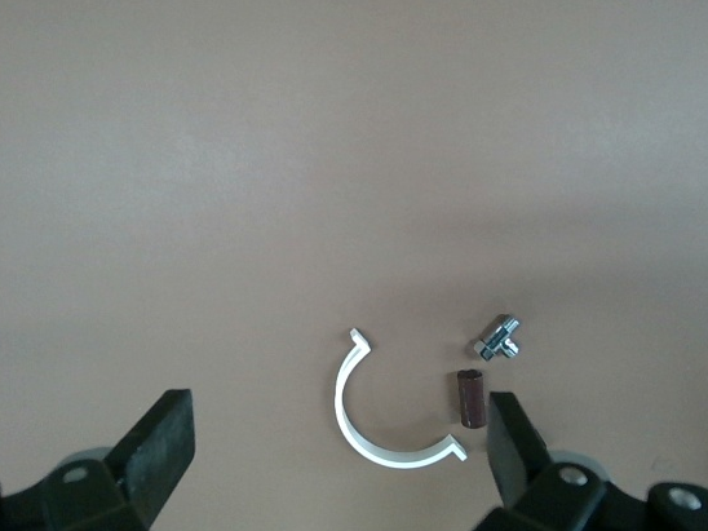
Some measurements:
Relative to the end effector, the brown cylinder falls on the right.
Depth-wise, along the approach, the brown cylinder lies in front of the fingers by 39.8 cm.
